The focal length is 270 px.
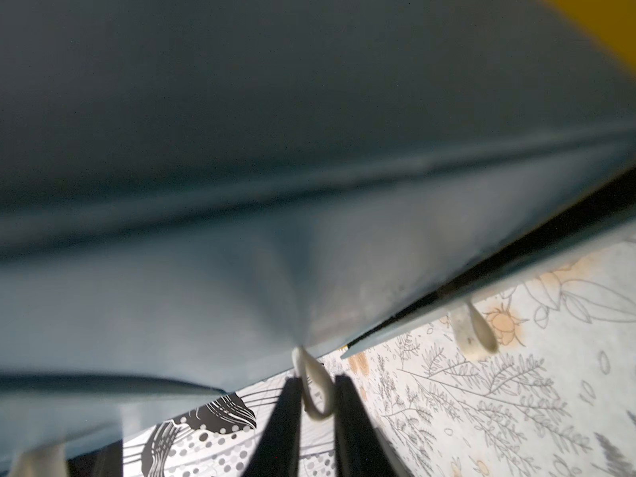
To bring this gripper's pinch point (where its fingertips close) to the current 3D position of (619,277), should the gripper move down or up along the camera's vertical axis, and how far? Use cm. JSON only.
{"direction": "up", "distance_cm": 3.7}

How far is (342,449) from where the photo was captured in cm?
6.7

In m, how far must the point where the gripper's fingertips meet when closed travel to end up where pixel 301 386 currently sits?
0.009

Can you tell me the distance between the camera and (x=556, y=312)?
0.393ft

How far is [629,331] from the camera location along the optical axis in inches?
3.85

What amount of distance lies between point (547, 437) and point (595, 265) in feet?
0.30

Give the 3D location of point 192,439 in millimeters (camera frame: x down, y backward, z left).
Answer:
(379, -537, 252)

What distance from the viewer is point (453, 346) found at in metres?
0.19

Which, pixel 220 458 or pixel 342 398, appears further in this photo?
pixel 220 458

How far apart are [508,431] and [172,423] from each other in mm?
598

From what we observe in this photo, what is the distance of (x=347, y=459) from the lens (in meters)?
0.06

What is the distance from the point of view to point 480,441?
181 millimetres

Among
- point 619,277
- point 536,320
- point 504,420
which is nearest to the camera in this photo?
point 619,277

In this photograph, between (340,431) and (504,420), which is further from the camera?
(504,420)

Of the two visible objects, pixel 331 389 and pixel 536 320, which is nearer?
pixel 331 389

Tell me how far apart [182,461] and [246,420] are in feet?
0.44

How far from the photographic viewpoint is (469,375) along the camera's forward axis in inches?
7.02

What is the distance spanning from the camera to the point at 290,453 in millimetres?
58

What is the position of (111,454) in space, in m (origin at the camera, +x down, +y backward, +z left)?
(0.124, -0.164, 0.127)

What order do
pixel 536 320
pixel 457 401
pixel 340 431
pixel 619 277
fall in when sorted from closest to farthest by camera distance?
pixel 340 431
pixel 619 277
pixel 536 320
pixel 457 401

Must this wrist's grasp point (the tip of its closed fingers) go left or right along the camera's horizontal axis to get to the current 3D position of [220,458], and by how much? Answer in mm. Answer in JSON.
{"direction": "left", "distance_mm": 200}

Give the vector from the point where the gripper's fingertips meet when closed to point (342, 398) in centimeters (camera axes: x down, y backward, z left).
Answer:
(-0.5, 1.3, -0.7)

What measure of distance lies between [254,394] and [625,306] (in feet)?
2.04

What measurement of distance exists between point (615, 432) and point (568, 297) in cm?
5.2

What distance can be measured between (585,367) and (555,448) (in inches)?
2.01

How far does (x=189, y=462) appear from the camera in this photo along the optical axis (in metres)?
0.53

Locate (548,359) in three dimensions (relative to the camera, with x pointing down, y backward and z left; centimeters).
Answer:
(5.4, -12.7, -11.0)
